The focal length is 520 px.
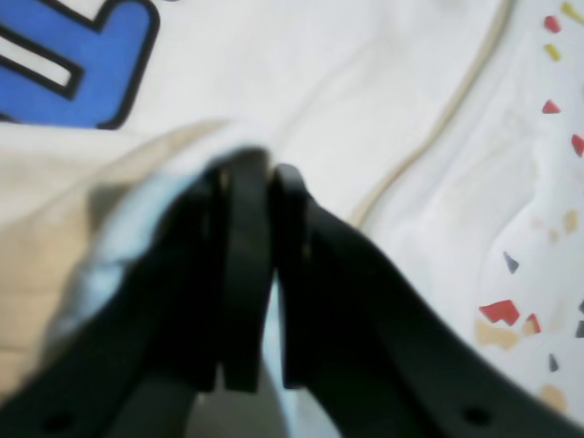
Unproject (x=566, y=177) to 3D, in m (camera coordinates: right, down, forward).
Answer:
(0.117, -0.018, 0.231)

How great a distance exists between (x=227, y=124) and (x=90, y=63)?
45 mm

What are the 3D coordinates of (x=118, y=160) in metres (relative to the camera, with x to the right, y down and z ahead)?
(-0.052, -0.018, 0.153)

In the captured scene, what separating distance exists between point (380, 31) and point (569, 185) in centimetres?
10.6

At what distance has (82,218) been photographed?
143 millimetres

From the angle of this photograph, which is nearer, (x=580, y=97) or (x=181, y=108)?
(x=181, y=108)

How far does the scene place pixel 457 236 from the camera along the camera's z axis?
0.660ft

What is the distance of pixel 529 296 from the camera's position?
209 mm

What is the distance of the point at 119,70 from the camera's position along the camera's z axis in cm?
15.9

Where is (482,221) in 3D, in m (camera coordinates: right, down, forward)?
(0.073, 0.001, 0.208)

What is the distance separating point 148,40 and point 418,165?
10.6cm

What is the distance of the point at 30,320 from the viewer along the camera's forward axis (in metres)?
0.13

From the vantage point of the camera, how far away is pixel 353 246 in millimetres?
88

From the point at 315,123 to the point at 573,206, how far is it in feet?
0.40

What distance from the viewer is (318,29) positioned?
0.19m

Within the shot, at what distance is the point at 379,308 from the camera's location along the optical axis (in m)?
0.07

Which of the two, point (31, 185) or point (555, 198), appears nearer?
point (31, 185)

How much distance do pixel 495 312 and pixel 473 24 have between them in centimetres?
11.9

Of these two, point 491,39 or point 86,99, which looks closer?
point 86,99

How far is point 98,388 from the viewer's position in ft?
0.20

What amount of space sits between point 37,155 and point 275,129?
0.248 feet
